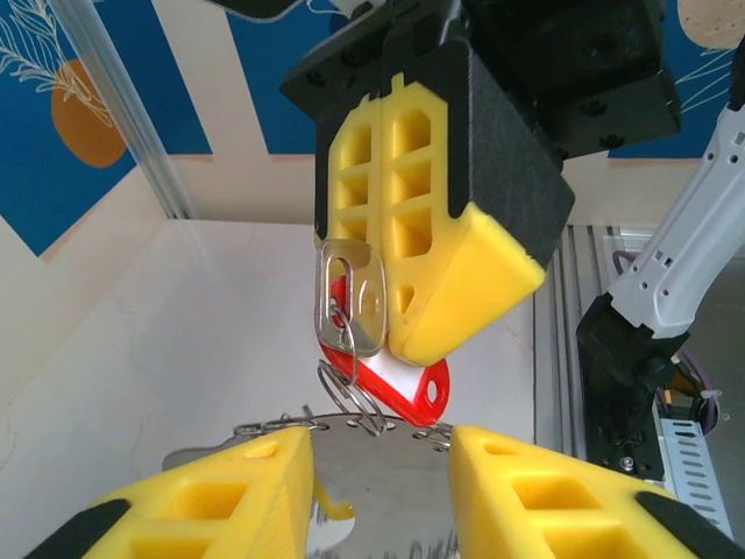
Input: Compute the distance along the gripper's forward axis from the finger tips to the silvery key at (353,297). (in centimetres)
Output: 1.8 centimetres
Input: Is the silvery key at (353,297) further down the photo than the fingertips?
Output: no
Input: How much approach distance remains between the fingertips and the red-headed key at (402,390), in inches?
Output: 0.7 inches
